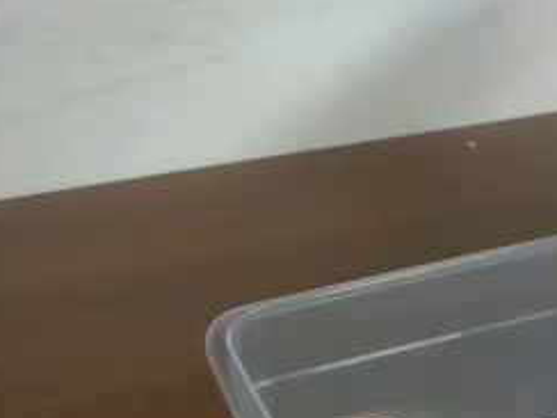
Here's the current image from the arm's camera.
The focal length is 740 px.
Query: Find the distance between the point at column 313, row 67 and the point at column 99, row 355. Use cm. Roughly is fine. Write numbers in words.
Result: Thirty-three centimetres
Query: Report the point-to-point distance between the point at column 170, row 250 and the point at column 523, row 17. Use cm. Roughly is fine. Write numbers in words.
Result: Thirty-eight centimetres
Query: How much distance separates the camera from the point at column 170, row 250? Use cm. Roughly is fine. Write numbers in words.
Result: Fifty-one centimetres
